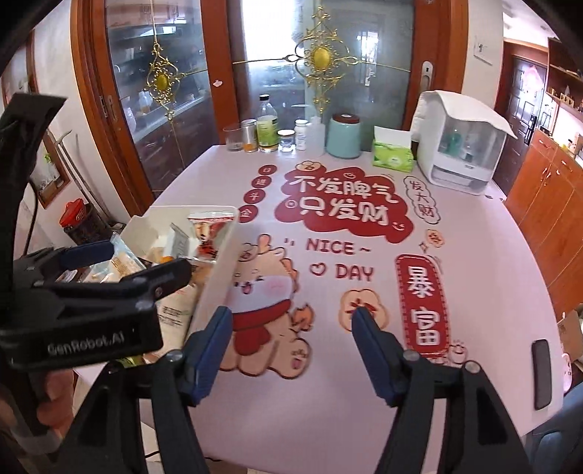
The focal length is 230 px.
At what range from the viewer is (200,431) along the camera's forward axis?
20.7cm

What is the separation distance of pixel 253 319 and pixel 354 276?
0.611 ft

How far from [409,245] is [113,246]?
486 mm

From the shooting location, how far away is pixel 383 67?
53.8 cm

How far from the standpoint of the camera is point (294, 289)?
369 mm

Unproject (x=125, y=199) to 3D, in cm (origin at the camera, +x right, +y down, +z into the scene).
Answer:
(-100.8, -24.6, 110.3)

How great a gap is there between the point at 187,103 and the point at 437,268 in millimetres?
1007

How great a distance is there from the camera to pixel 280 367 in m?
0.280

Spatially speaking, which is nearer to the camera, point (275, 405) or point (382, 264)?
point (275, 405)

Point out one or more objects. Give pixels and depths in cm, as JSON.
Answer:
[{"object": "tray", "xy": [220, 265], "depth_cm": 31.8}]

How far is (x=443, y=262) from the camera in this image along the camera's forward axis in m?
0.393

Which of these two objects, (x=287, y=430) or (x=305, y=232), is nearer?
(x=287, y=430)

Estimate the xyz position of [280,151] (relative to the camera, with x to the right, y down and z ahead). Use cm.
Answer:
(-3.7, -29.2, 73.5)

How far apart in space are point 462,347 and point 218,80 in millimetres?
979

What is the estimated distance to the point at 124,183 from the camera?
1.024 m

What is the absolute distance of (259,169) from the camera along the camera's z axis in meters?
0.653

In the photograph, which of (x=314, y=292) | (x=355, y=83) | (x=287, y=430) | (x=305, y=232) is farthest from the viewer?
(x=355, y=83)

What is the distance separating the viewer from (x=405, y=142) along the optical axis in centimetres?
61.7
